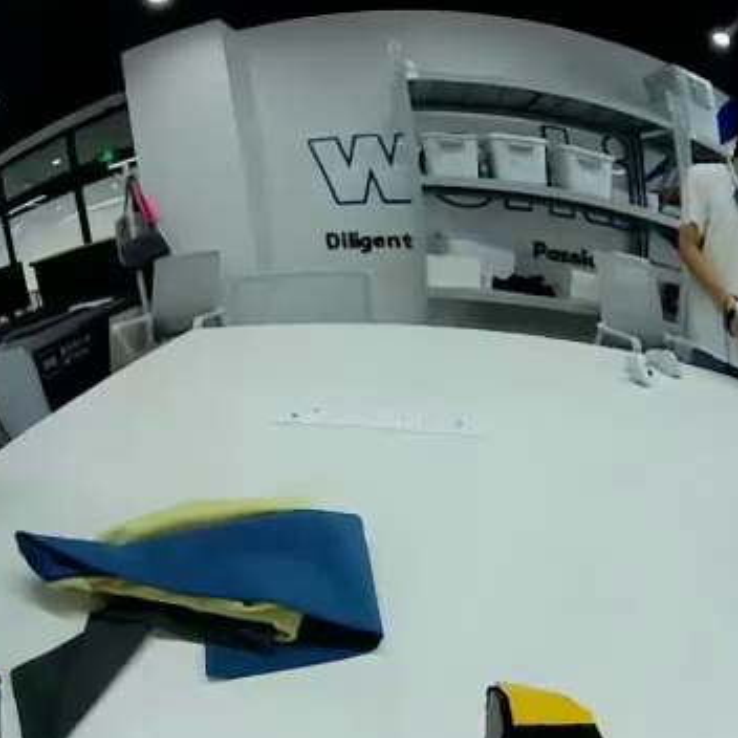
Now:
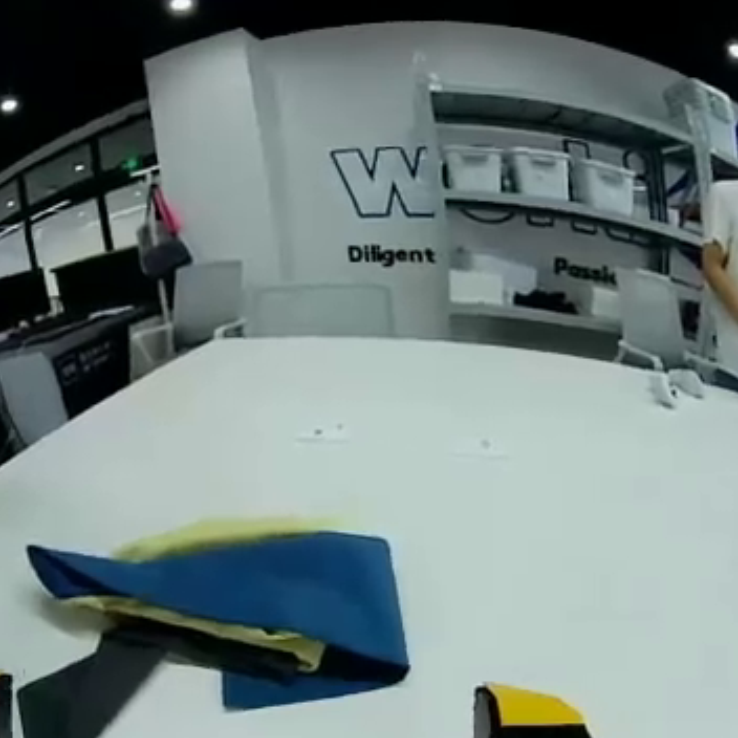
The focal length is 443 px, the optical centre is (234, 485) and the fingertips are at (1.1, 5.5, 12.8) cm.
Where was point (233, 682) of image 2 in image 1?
[216, 654]
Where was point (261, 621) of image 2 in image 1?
[240, 595]
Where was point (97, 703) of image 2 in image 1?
[87, 679]
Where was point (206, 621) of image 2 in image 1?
[188, 597]
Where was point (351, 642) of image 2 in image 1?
[326, 612]
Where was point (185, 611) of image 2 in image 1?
[168, 588]
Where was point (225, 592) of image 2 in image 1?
[205, 569]
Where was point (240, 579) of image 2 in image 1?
[219, 556]
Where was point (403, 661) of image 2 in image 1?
[377, 629]
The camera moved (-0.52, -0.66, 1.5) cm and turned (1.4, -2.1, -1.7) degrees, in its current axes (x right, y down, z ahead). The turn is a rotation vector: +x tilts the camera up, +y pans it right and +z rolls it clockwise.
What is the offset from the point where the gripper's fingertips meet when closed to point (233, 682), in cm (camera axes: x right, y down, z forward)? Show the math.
Match in image 1: (216, 654)
Lens distortion: too large to triangulate
Depth ≈ 27.8 cm
Right of the camera ≈ -0.1 cm
Down from the camera ≈ 13.3 cm
From the fingertips = (right, down, depth) − fingertips = (-0.1, 13.3, 27.8) − (1.1, 5.5, 12.8) = (-1.2, 7.8, 15.0) cm
Between the fingers? no
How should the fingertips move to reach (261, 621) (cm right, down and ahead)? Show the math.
Match in image 1: (240, 595)
Lens distortion: too large to triangulate
Depth ≈ 28.3 cm
Right of the camera ≈ 1.8 cm
Down from the camera ≈ 9.0 cm
From the fingertips = (right, down, depth) − fingertips = (1.8, 9.0, 28.3) − (1.1, 5.5, 12.8) = (0.7, 3.5, 15.5) cm
Between the fingers? no
